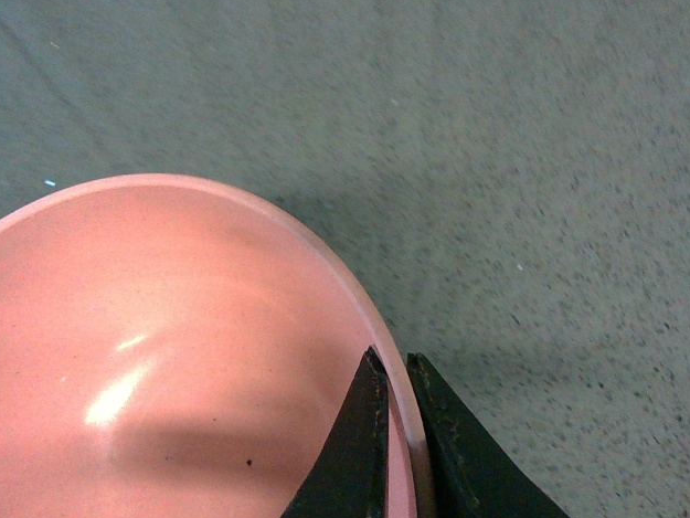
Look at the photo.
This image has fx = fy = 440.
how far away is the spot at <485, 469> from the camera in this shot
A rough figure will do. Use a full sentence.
The spot at <485, 469> appears at a camera distance of 6 cm.

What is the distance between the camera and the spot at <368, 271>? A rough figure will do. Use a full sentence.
As far as I can tell, the spot at <368, 271> is 24 cm from the camera.

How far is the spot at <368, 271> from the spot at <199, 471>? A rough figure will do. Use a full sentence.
The straight-line distance between the spot at <368, 271> and the spot at <199, 471> is 14 cm.

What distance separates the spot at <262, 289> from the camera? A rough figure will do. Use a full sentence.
From the viewpoint of this photo, the spot at <262, 289> is 13 cm away.

